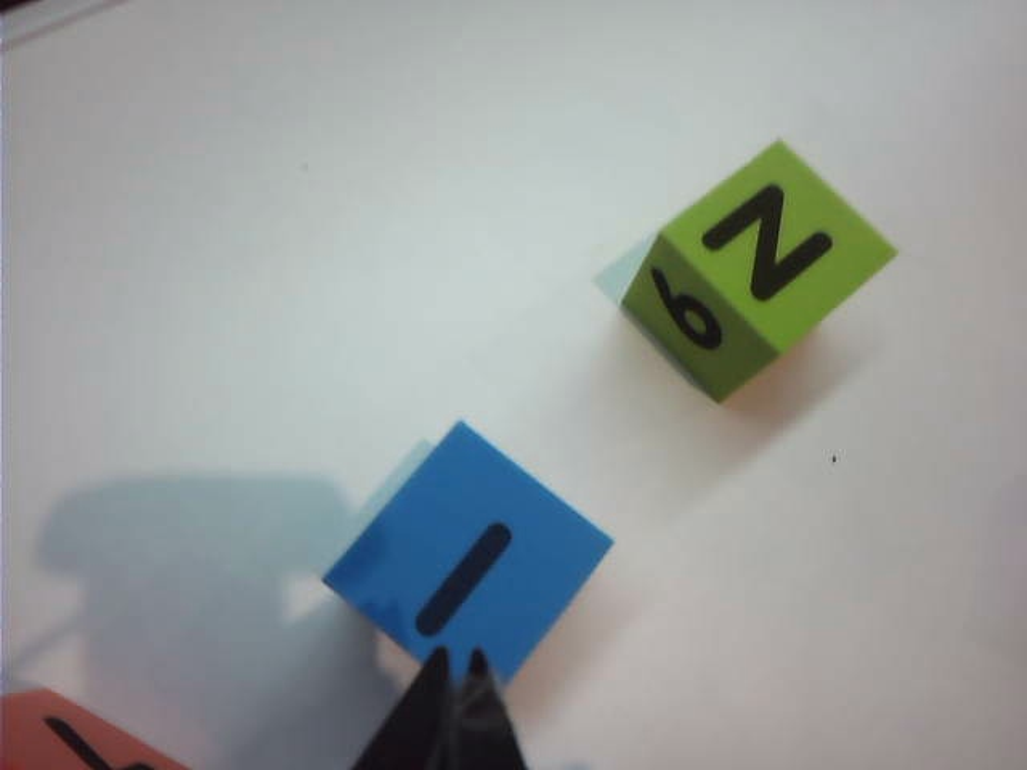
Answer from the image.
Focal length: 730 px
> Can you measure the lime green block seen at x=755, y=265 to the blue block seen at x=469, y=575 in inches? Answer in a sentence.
distance from the lime green block seen at x=755, y=265 to the blue block seen at x=469, y=575 is roughly 4.5 in
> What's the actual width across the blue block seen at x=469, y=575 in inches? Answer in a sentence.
The span of the blue block seen at x=469, y=575 from edge to edge is 1.9 in.
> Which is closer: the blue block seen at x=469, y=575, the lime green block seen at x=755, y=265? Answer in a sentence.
Looking at the blue block seen at x=469, y=575 and the lime green block seen at x=755, y=265, what sits nearer the lens is the blue block.
